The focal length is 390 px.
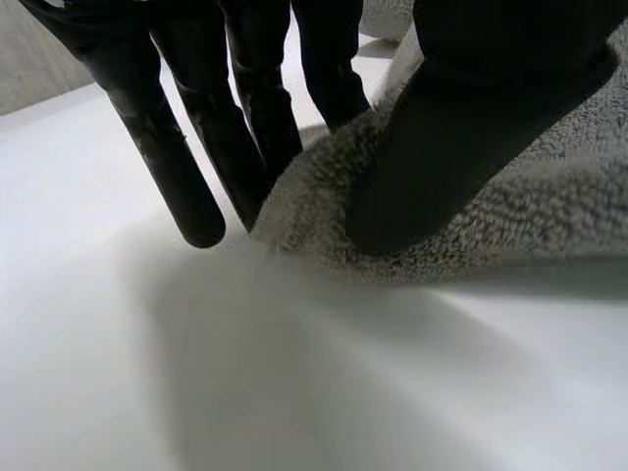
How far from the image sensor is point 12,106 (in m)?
0.566

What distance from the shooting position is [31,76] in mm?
569

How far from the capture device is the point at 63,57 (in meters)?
0.585

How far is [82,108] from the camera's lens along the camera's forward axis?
19.22 inches

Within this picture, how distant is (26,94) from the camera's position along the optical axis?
571 mm

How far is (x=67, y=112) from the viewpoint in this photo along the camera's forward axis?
0.486 meters

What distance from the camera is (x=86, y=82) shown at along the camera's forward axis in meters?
0.614

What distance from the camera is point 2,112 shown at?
561mm
